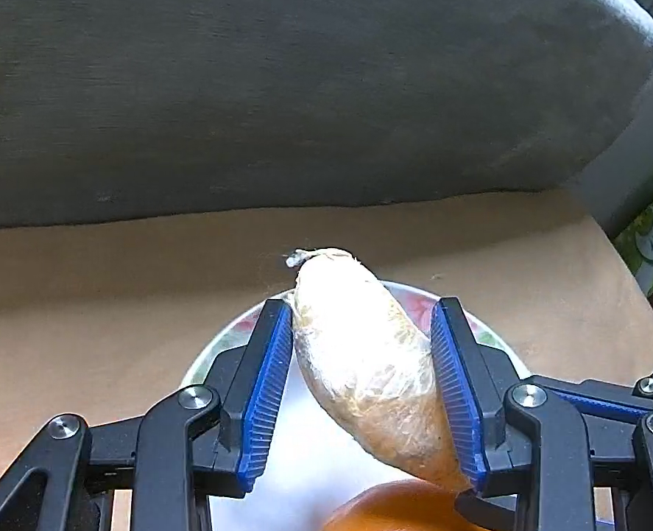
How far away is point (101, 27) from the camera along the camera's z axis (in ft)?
0.421

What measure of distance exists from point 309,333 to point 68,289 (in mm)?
135

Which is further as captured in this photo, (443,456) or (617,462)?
(443,456)

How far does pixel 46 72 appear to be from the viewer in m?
0.133

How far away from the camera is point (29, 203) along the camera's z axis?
0.184 m

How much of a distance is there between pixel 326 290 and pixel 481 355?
48 mm

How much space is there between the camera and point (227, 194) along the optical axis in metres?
0.238

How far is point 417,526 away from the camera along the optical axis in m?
0.129

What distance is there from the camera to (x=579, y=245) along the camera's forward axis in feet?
1.117

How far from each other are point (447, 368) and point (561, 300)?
0.805 ft

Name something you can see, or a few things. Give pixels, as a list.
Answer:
- film-wrapped fruit wedge (371, 368)

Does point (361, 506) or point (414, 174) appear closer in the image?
point (361, 506)

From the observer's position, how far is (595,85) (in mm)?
254

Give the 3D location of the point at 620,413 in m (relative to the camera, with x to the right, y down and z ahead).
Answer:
(0.087, 0.049, 0.112)

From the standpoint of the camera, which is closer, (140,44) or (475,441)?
(475,441)

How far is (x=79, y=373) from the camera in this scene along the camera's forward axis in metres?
0.173

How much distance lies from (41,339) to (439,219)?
10.03 inches

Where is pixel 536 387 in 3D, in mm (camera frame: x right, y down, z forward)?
(41, 26, 82)
